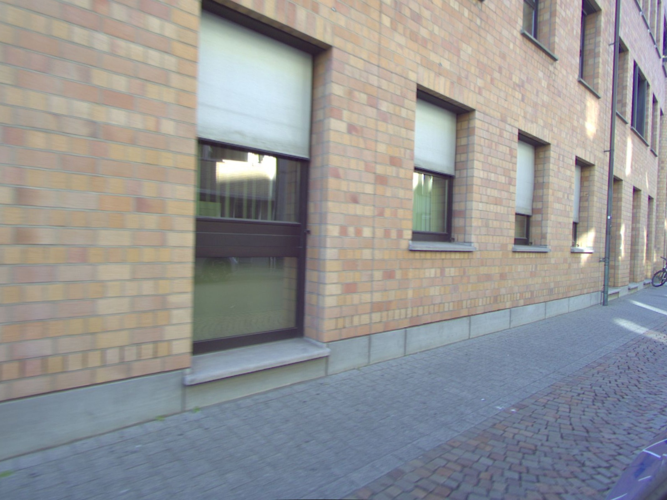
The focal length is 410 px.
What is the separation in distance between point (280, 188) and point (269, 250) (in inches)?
28.2

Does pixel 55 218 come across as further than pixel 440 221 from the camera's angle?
No

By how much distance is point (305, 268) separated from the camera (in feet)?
15.6

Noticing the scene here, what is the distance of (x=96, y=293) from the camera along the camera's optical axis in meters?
3.02

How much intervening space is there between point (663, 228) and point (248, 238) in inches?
841

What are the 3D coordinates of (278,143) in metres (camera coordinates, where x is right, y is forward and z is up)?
(-0.59, 4.43, 1.10)

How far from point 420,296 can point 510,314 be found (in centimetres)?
267

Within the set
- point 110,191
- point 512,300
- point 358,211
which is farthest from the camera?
point 512,300

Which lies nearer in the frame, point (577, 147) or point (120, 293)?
point (120, 293)

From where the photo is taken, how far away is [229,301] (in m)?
4.36

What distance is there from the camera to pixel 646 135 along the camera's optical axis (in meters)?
14.1

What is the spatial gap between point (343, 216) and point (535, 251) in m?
5.14

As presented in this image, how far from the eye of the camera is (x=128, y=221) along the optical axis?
10.3 feet

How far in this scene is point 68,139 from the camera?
286 centimetres

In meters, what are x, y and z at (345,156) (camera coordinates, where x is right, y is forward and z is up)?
(0.13, 4.67, 1.02)

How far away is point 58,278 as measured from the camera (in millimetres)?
2851

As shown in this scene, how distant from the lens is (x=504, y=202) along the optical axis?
718 centimetres

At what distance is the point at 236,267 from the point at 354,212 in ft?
4.79

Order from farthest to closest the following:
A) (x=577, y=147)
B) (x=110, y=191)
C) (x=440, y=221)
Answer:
(x=577, y=147) > (x=440, y=221) > (x=110, y=191)

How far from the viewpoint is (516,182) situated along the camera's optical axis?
805cm

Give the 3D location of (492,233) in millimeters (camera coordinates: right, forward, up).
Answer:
(2634, 6931, 273)

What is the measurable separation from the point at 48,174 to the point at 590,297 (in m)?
11.4

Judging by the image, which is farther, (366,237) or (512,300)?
(512,300)
